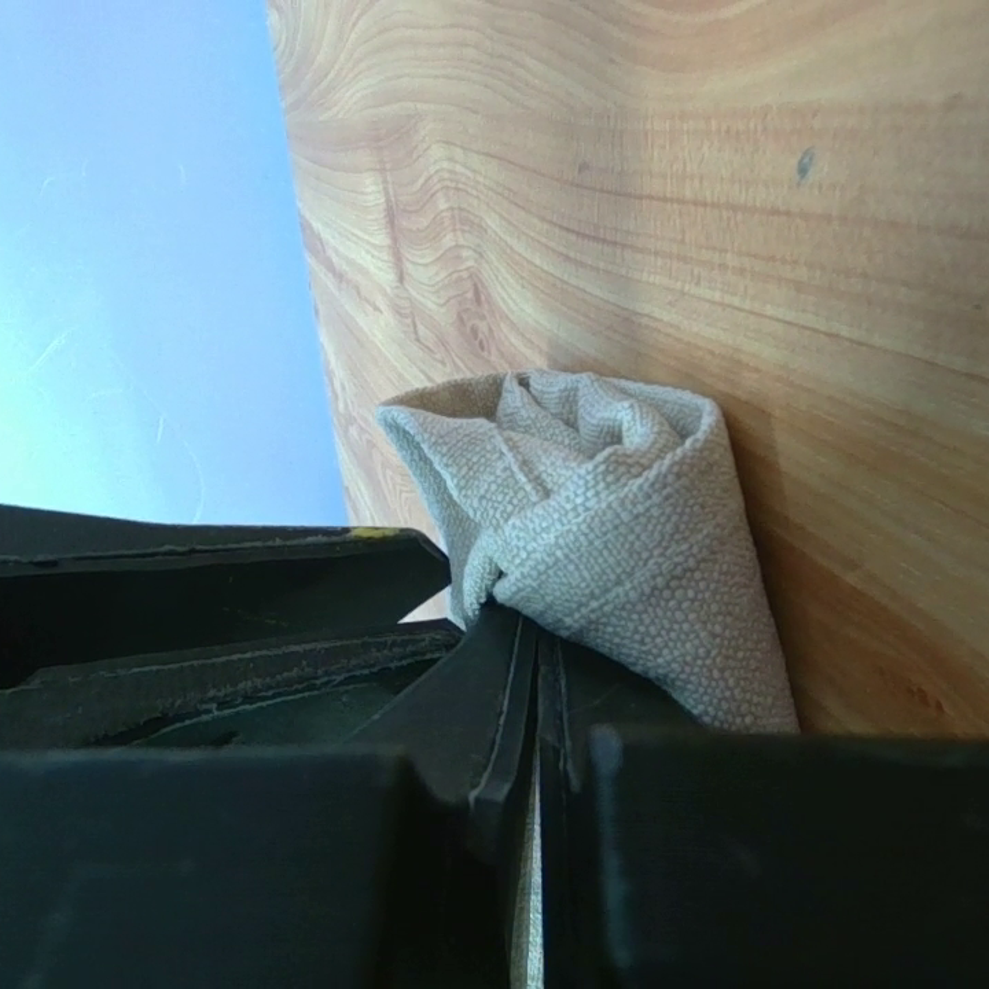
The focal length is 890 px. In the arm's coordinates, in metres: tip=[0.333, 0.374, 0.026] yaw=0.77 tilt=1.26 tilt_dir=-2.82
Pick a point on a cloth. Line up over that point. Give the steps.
Cloth: at (572, 464)
Spot straight below the gripper: (535, 593)
Offset right in the picture ≈ 0.026 m
Offset up in the picture ≈ 0.036 m
Picture right, in the arm's axes = (cos(yaw), sin(yaw)) = (cos(0.77), sin(0.77)) = (0.718, 0.696)
Picture up, in the arm's axes = (-sin(yaw), cos(yaw)) = (-0.696, 0.718)
Move = offset right × picture right + offset up × picture up = 0.026 × (0.718, 0.696) + 0.036 × (-0.696, 0.718) = (-0.006, 0.044) m
Goal = tip + move = (0.333, 0.374) + (-0.006, 0.044) = (0.327, 0.418) m
Distance to move = √((-0.006)² + 0.044²) = 0.044 m
Lined up before the move (within 0.02 m)? 0.044 ≥ 0.02, so no
